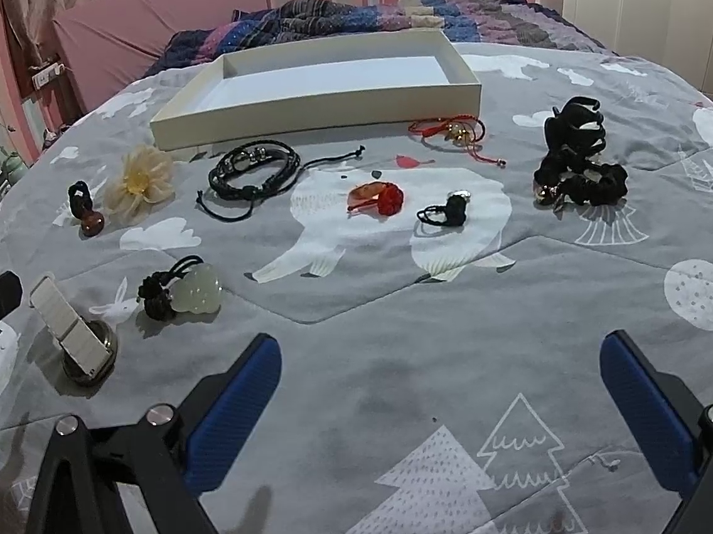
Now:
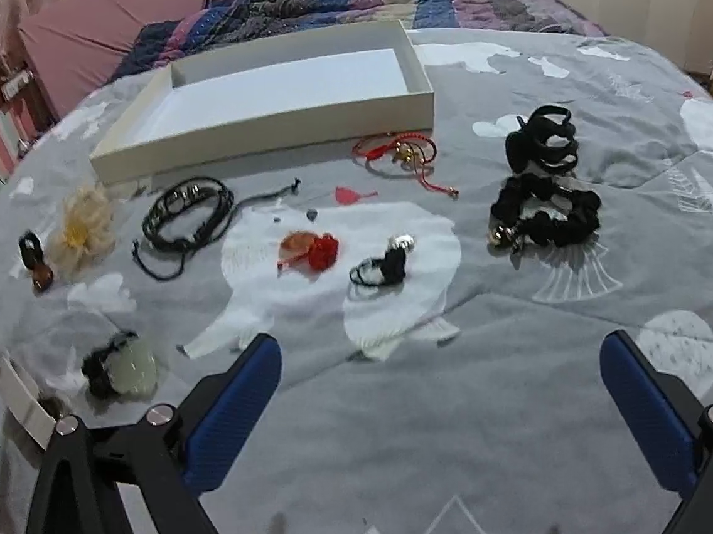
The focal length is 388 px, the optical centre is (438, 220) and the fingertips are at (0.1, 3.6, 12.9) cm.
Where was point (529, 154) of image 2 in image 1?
[563, 138]
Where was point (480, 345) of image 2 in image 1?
[533, 272]
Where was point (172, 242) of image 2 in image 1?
[241, 190]
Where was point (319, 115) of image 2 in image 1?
[378, 96]
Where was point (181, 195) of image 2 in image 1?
[248, 155]
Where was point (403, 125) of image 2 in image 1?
[453, 111]
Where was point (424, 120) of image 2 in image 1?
[472, 107]
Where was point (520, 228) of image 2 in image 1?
[561, 187]
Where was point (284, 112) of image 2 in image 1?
[344, 92]
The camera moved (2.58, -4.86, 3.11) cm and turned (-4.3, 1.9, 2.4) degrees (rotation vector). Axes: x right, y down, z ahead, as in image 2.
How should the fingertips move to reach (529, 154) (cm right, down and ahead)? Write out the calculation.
Same point in image 1: (563, 138)
Lens distortion: too large to triangulate
Estimated depth ≈ 26.0 cm
Right of the camera ≈ 6.3 cm
Down from the camera ≈ -4.6 cm
From the fingertips = (right, down, depth) − fingertips = (6.3, -4.6, 26.0) − (0.1, 3.6, 12.9) = (6.2, -8.2, 13.1) cm
Between the fingers? no
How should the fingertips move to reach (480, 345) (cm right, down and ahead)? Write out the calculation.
Same point in image 1: (533, 272)
Lens distortion: small
Without the rotation = (533, 272) rotated by (4.3, -1.9, -2.4) degrees = (520, 239)
Parallax in y = 239 − 345 = -106 px
Pixels from centre = 239 − 220 = 19 px
Depth = (focal length × move down − pixels from centre × move ahead) ÷ parallax = (388 × (-4.86) − 19 × 3.11) ÷ (-106) = (-1885.68 − 59.09) ÷ (-106) = -1944.77 ÷ (-106) = 18.3 cm
Right of the camera ≈ 2.1 cm
Down from the camera ≈ 6.1 cm
From the fingertips = (right, down, depth) − fingertips = (2.1, 6.1, 18.3) − (0.1, 3.6, 12.9) = (2.0, 2.5, 5.4) cm
Between the fingers? no
